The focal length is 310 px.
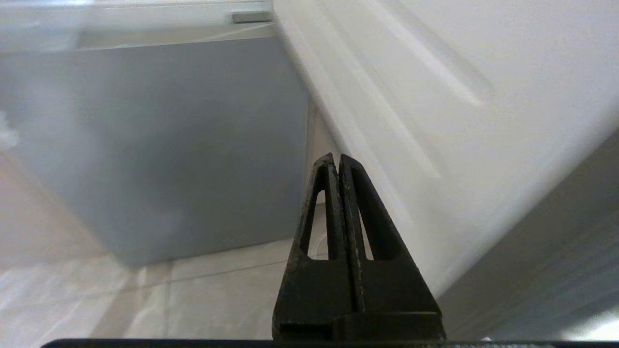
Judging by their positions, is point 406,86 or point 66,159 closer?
point 406,86

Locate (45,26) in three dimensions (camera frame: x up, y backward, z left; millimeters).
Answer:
(256, -534, 461)

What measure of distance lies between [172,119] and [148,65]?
12.4cm

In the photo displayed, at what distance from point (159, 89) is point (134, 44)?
0.299 feet

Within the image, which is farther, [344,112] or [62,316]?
[62,316]

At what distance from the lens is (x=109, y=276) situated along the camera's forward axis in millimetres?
1047

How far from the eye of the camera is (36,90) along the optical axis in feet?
1.783

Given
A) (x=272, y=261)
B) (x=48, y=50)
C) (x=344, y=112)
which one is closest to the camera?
(x=344, y=112)

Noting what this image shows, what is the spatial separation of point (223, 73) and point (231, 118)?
0.371 ft

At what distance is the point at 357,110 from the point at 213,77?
1.474ft

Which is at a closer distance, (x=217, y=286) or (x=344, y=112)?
(x=344, y=112)

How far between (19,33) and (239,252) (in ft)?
2.724

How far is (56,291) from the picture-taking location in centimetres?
100.8

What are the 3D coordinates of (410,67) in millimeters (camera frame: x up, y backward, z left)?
(58, -169, -54)

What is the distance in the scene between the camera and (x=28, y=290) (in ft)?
3.295

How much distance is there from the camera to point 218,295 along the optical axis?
1025mm

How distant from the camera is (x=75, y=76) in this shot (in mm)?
540

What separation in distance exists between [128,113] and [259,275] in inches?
26.69

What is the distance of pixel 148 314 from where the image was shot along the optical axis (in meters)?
0.976

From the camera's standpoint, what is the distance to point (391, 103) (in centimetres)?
19.2

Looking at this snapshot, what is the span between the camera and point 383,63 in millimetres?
197

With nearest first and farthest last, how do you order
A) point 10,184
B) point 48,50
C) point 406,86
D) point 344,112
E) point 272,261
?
point 406,86
point 344,112
point 48,50
point 10,184
point 272,261

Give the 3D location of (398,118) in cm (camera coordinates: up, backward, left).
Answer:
(3.4, -18.8, -5.2)
